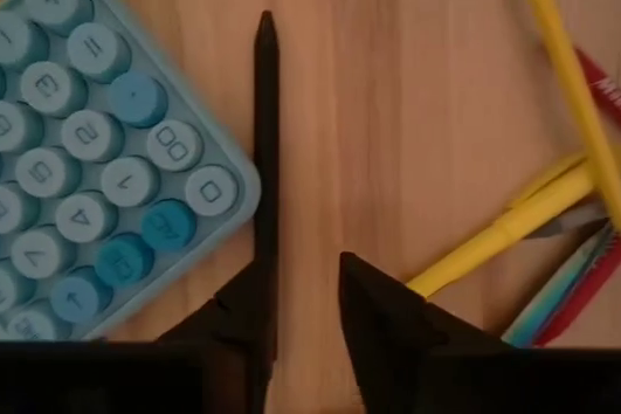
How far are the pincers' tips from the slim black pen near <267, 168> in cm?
I estimate 5.3 cm.
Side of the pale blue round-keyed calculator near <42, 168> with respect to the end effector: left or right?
It's left for the pale blue round-keyed calculator near <42, 168>.
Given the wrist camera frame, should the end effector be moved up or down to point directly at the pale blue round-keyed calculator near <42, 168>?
Needs to go up.
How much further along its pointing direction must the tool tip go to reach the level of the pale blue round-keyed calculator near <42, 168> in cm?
2.3 cm from the fingertips.
